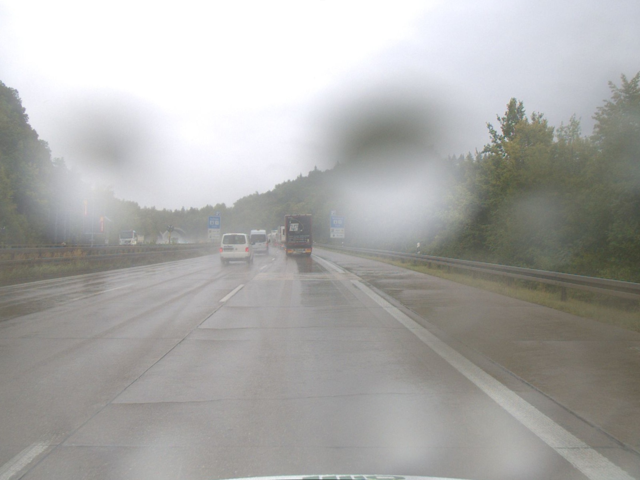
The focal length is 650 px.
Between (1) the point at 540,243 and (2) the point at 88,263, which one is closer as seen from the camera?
(1) the point at 540,243

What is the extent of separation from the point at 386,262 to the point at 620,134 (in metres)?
21.6

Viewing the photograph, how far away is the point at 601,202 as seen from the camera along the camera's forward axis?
2479cm

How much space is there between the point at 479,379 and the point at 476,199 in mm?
34628

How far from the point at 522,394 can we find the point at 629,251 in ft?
50.6

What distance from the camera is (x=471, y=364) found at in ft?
26.6

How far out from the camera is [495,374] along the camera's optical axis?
755 centimetres

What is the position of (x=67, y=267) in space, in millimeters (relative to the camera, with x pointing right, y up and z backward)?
(-11331, -1174, -28992)

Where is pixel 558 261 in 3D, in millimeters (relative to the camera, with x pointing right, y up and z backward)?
(9174, -771, -24865)

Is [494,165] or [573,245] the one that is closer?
[573,245]

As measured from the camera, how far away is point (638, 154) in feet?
67.8

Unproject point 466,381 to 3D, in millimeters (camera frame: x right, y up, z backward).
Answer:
(1602, -1479, -7086)

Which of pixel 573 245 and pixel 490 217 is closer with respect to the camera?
pixel 573 245

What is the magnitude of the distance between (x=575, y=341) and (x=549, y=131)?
26831mm

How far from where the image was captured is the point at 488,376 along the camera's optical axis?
730 centimetres

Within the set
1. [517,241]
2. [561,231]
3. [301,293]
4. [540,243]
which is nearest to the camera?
[561,231]

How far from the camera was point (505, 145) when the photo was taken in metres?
33.9

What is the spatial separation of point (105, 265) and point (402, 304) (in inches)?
932

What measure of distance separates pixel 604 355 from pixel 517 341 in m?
1.31

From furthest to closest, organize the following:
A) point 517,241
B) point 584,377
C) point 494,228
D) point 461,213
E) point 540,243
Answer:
point 461,213 → point 494,228 → point 517,241 → point 540,243 → point 584,377

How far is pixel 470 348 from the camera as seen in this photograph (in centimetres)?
942

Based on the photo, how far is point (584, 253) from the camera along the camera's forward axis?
2275 cm

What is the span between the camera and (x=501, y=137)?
135 feet
